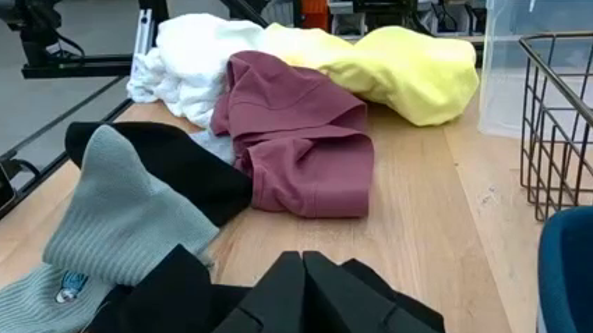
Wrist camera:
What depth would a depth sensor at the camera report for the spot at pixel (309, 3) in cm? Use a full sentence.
Relative to the camera, the spot at pixel (309, 3) sits at a depth of 264.6 centimeters.
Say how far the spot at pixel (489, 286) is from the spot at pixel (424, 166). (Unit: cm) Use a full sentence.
The estimated distance from the spot at pixel (424, 166) to the spot at pixel (489, 286) is 16.4 centimeters.
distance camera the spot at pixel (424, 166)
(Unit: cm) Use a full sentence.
As far as I can tell, the spot at pixel (424, 166) is 44.9 centimeters from the camera.
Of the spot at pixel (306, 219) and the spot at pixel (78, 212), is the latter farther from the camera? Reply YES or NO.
NO.
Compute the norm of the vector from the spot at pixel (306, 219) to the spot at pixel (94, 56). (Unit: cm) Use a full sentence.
The Euclidean distance from the spot at pixel (306, 219) to the spot at pixel (94, 56) measures 63.7 centimeters.
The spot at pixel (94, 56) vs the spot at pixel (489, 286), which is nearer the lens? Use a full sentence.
Checking the spot at pixel (94, 56) against the spot at pixel (489, 286), the one with less depth is the spot at pixel (489, 286).
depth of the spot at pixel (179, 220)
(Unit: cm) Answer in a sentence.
The distance from the camera to the spot at pixel (179, 220) comes out to 29.5 centimeters.
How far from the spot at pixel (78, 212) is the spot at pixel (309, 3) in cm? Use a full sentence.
Measured point to point, the spot at pixel (309, 3) and the spot at pixel (78, 212) are 256.4 centimeters apart.
